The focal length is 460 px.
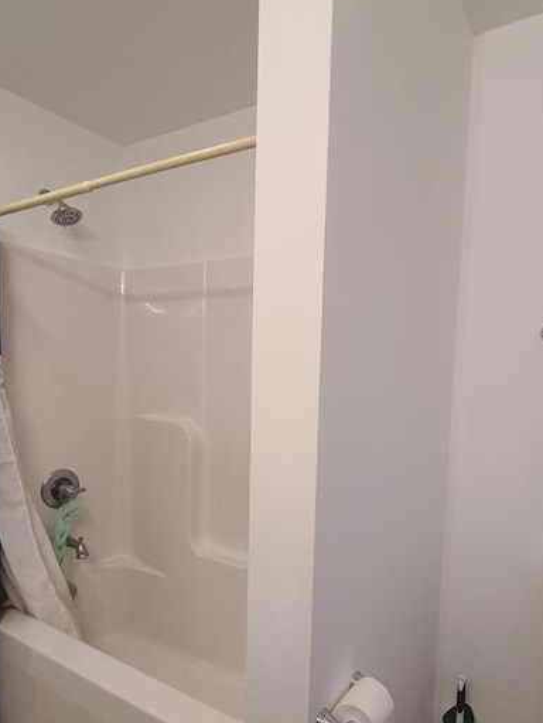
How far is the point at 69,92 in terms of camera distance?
1896mm

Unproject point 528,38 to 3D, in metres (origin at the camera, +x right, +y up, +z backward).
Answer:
(0.71, 0.87, -1.31)

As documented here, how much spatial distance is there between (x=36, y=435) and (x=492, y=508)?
1709 millimetres

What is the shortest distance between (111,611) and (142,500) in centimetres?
50

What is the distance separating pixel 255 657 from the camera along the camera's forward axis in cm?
79

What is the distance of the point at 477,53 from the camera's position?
140 centimetres

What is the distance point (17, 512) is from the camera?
1640 millimetres

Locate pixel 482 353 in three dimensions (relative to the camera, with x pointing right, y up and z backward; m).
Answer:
(0.64, 0.02, -1.33)

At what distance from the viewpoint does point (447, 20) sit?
122 cm

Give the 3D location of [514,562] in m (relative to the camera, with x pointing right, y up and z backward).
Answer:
(0.72, -0.60, -1.22)

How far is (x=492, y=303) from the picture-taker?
1.32 metres

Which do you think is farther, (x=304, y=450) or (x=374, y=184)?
(x=374, y=184)

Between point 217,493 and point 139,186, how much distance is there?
1.39m

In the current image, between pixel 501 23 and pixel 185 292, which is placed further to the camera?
pixel 185 292

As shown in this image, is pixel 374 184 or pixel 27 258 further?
pixel 27 258

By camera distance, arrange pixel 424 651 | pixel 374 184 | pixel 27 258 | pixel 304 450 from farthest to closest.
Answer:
pixel 27 258 > pixel 424 651 > pixel 374 184 > pixel 304 450

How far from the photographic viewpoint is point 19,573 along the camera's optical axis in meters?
1.59

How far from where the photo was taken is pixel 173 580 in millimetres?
1925

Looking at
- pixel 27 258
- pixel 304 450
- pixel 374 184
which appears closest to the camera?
pixel 304 450

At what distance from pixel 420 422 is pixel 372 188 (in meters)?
0.59

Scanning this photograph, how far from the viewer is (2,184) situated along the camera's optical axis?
1.88 metres

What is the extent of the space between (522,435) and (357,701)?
85 centimetres

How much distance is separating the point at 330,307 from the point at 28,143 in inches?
66.9
